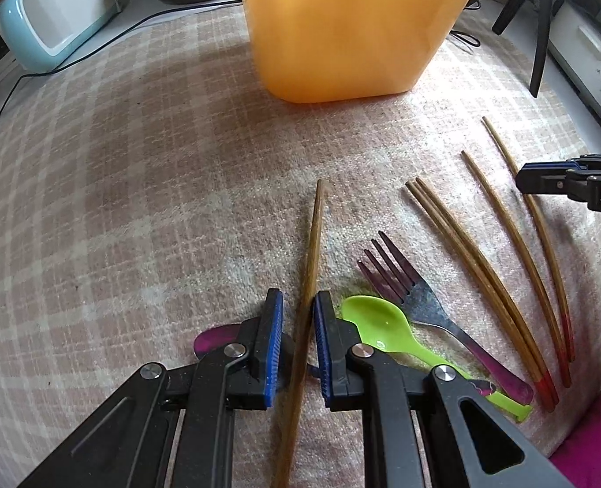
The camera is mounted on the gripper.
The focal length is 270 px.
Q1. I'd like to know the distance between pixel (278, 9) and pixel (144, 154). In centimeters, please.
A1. 11.6

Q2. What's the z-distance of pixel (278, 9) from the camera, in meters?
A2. 0.087

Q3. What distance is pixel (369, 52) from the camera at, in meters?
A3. 0.118

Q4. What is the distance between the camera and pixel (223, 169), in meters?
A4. 0.144

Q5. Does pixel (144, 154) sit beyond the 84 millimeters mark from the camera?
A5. Yes.

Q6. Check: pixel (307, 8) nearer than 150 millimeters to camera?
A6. Yes.

